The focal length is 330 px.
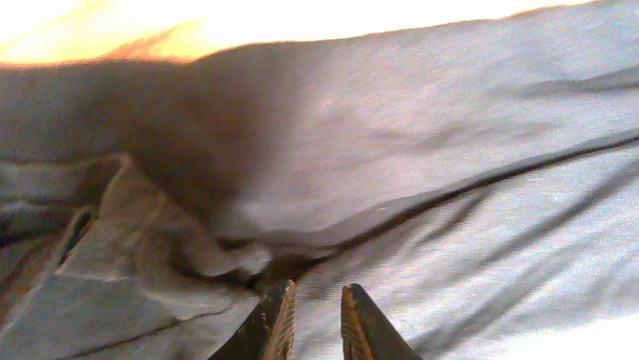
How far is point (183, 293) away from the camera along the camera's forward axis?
11.7cm

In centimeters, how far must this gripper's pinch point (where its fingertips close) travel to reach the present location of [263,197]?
4.0

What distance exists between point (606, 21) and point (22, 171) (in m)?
0.223

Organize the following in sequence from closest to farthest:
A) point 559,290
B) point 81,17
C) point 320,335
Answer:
1. point 81,17
2. point 320,335
3. point 559,290

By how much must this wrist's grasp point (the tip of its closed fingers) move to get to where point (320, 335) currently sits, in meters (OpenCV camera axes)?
(0.001, 0.031, 0.039)

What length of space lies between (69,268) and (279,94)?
0.091 m

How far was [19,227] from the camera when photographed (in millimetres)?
106

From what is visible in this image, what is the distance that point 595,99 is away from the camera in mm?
140

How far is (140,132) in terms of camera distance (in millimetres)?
107

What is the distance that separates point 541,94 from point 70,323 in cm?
19.9

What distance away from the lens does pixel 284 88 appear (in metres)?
0.110

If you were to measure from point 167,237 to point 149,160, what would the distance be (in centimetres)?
2.7

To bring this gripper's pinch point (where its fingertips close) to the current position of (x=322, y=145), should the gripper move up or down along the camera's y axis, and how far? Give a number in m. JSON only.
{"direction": "up", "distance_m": 0.046}

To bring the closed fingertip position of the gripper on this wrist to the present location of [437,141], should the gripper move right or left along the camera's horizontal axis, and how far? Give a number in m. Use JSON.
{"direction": "right", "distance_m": 0.046}

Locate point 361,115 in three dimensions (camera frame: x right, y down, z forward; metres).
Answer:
(0.015, -0.024, 0.118)

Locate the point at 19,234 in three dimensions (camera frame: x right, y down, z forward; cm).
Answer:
(-10.0, 1.8, 10.7)

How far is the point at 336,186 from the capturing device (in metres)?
0.123

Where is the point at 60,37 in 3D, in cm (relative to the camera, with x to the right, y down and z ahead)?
(-8.0, -4.4, 9.8)

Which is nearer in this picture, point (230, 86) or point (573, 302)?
point (230, 86)

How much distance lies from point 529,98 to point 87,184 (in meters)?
0.169

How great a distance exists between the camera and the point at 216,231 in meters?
0.116

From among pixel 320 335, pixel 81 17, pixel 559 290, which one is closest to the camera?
pixel 81 17

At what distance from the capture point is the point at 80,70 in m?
0.099

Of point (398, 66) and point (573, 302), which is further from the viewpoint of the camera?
point (573, 302)

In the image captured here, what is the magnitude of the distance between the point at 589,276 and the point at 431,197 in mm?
116

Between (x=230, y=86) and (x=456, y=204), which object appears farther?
(x=456, y=204)

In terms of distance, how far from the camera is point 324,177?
121 millimetres
